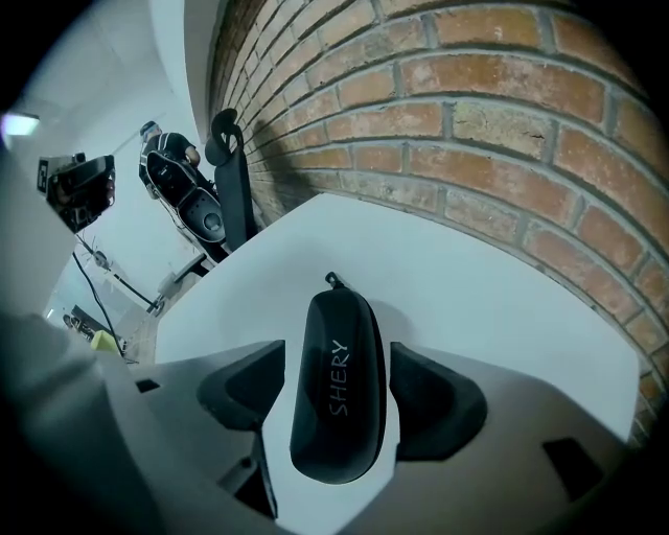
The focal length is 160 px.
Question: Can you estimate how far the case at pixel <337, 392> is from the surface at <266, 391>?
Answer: 4.0 centimeters

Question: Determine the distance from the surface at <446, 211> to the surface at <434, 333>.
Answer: 18.9 centimeters

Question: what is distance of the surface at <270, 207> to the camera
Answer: 109.0 centimeters

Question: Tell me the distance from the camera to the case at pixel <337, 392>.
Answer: 7.8 centimeters

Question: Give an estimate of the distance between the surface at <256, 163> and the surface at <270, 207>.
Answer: 39.0 centimeters

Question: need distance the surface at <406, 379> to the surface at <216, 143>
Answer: 69.7 centimeters

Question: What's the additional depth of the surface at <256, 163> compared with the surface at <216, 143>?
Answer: 36.3 centimeters

